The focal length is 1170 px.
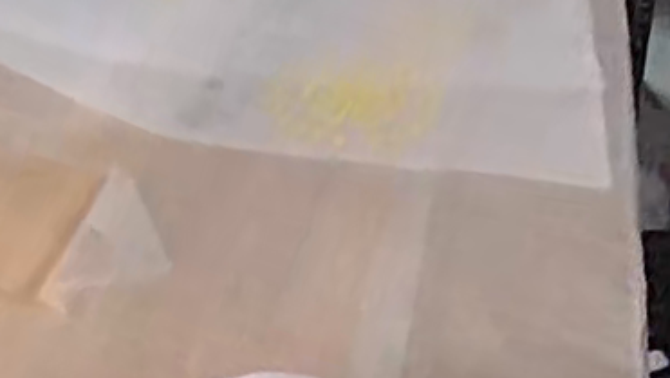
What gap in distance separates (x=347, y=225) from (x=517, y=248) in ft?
0.199

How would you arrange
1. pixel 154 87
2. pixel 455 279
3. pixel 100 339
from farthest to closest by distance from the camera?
pixel 154 87 → pixel 455 279 → pixel 100 339

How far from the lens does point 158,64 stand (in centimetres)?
50.4

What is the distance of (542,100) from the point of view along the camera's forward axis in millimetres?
513

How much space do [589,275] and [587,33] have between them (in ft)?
0.566

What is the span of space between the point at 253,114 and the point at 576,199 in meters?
0.136

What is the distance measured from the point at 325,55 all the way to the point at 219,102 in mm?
61

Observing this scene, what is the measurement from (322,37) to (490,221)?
15.2 cm

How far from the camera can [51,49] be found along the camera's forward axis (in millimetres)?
492

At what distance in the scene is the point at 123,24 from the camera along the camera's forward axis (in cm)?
51.6

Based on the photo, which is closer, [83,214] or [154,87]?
[83,214]

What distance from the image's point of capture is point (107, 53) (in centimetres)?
50.0

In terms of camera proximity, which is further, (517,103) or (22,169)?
(517,103)

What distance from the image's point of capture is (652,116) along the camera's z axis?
3.465 ft

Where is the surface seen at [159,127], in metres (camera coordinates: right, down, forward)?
(-0.072, -0.025, 0.477)

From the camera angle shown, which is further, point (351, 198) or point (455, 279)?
point (351, 198)

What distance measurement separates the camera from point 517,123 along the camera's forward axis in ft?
1.628

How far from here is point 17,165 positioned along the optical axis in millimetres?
439

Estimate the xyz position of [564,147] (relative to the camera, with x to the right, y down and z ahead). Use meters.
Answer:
(0.092, -0.016, 0.482)

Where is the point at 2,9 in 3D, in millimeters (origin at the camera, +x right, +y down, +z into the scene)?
(-144, -78, 499)

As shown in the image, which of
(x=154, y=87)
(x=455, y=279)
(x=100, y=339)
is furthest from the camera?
(x=154, y=87)

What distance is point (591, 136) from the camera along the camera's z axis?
49.0 cm

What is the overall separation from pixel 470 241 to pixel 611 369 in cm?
7.6
